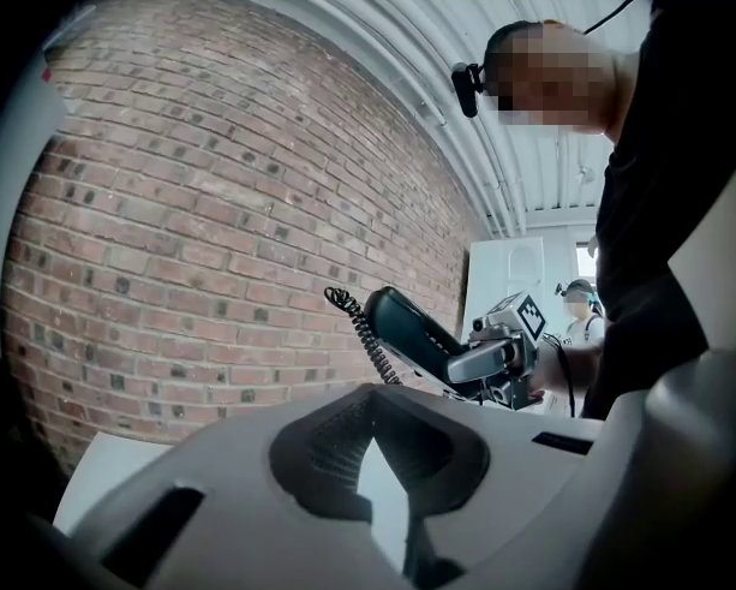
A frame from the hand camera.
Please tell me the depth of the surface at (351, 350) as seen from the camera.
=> Maybe 66.8 centimetres.
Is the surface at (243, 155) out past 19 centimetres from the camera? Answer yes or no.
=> Yes
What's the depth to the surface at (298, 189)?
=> Close to 50.0 centimetres.
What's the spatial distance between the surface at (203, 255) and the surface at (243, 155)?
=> roughly 30.2 centimetres
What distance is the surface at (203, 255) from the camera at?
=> I'd say 34.9 centimetres.
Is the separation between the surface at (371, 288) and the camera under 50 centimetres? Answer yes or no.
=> No
